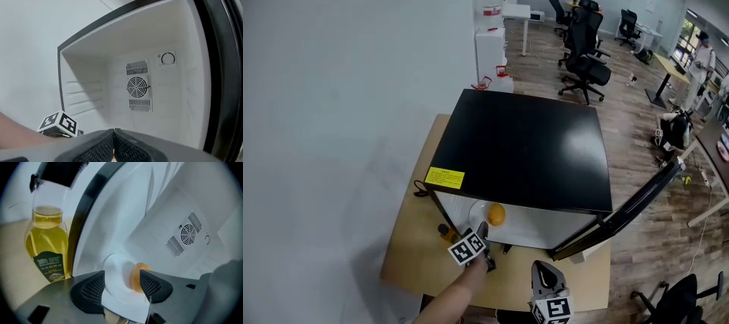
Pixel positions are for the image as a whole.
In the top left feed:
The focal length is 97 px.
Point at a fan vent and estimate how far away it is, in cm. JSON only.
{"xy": [137, 86], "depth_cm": 35.3}
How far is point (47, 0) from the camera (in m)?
0.485
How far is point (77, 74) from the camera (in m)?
0.332
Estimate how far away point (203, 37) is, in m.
0.093
